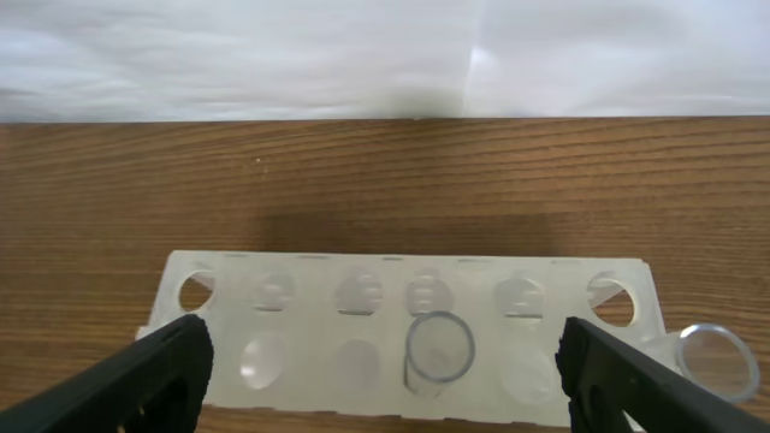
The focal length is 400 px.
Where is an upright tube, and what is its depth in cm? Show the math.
Pixel: (436, 349)
Opposite edges: (438, 393), (442, 311)
Size in the image = √((442 − 438)² + (393 − 311)²) = 82 px
True size ≈ 2.7 cm
Distance = focal length × true size / size in the image = 400 × 2.7 / 82 = 13.2 cm
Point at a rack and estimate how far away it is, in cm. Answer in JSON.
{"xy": [301, 292], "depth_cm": 14.3}
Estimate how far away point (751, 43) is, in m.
0.220
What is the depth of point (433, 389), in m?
0.130
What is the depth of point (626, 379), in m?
0.073
